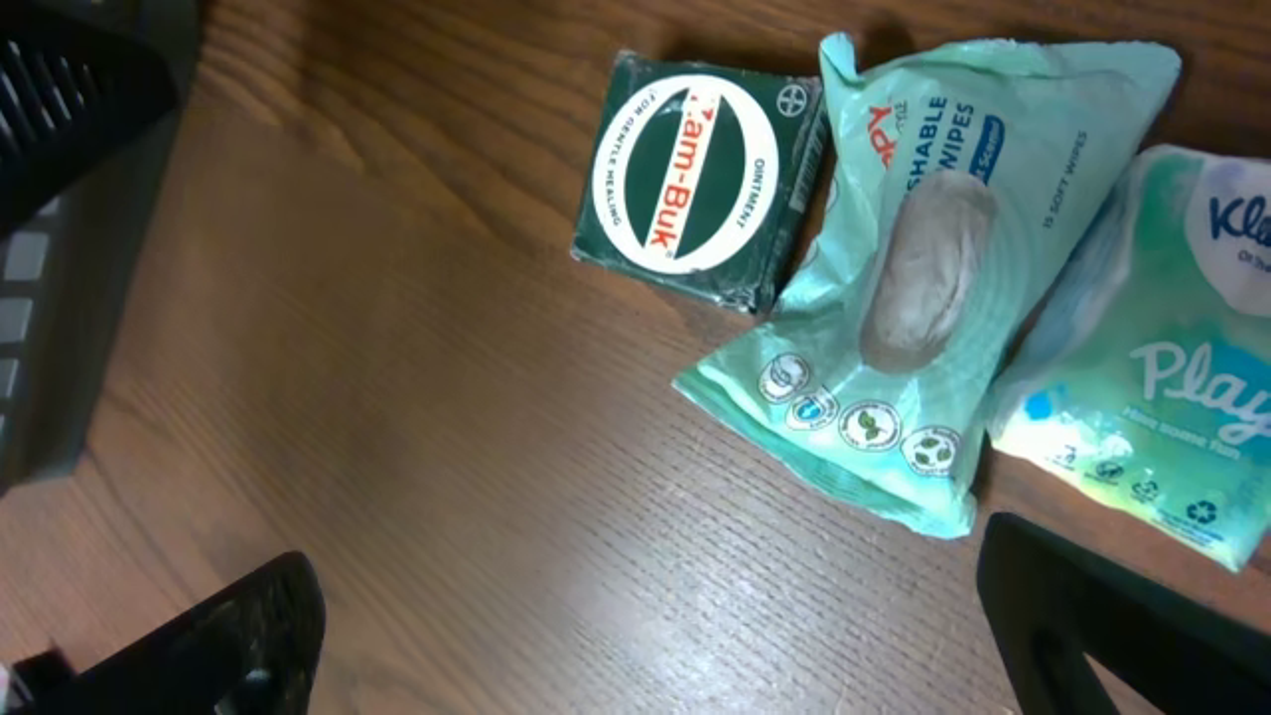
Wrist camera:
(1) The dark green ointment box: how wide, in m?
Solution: 0.065 m
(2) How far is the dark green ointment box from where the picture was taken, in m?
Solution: 0.181 m
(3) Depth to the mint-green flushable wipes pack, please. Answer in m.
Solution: 0.144 m
